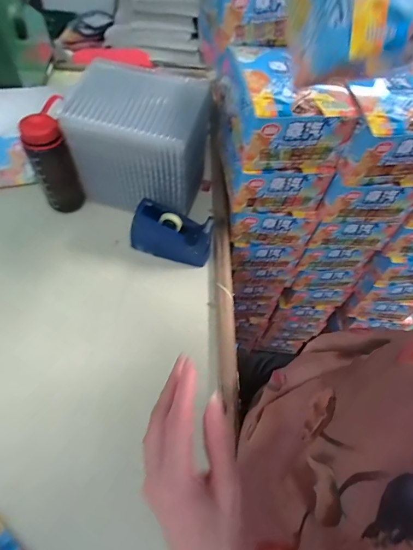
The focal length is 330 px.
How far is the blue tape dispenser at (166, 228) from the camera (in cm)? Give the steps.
Edges: (132, 222), (211, 244)
True span ≈ 13.9 cm
Span in the image = √((211 − 132)² + (244 − 222)²) = 82 px
Distance from the camera = focal length × true span ÷ span in the image = 330 × 13.9 ÷ 82 = 55.9 cm
